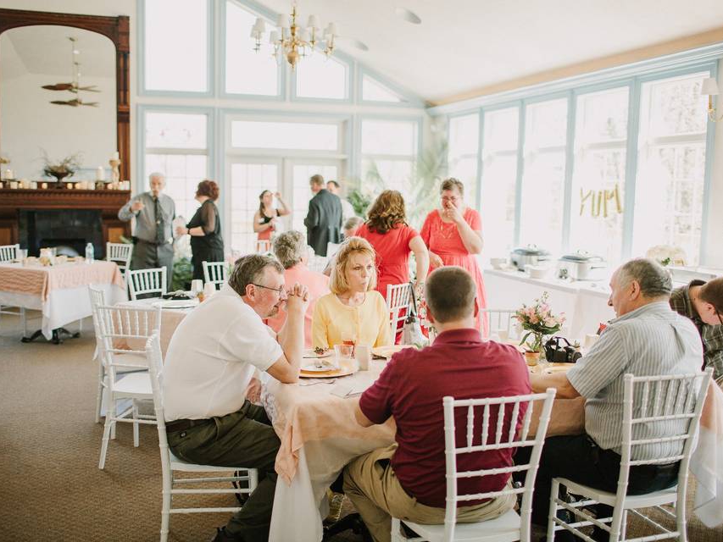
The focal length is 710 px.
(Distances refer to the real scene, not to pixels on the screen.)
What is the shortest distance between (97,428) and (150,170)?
223 inches

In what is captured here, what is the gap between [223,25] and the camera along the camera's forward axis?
374 inches

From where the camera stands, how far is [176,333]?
8.99 feet

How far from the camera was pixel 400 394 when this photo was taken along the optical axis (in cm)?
218

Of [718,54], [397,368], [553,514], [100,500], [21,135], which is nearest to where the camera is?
[397,368]

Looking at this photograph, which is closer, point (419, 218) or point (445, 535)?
point (445, 535)

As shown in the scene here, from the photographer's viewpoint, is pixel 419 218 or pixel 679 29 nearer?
pixel 679 29

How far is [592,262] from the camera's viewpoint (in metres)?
6.36

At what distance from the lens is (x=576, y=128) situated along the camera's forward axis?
23.6 ft

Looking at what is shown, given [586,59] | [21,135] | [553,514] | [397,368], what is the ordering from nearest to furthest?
1. [397,368]
2. [553,514]
3. [586,59]
4. [21,135]

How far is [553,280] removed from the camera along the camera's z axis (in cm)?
653

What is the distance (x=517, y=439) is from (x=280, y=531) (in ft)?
2.97

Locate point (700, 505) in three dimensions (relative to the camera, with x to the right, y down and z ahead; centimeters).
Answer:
(135, 93, 283)

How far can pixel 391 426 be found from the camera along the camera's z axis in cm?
261

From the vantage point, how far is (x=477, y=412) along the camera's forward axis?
2245mm

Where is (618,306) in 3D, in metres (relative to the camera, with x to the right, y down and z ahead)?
(0.97, 0.13, 2.67)

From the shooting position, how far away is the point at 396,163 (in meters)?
10.2

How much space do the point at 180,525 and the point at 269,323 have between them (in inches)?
44.6

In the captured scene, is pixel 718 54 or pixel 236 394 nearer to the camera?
pixel 236 394

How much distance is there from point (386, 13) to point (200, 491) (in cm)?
616

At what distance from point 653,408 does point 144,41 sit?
861 centimetres

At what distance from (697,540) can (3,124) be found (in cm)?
891

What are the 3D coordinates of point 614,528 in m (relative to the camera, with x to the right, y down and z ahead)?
(0.91, 0.92, 2.54)
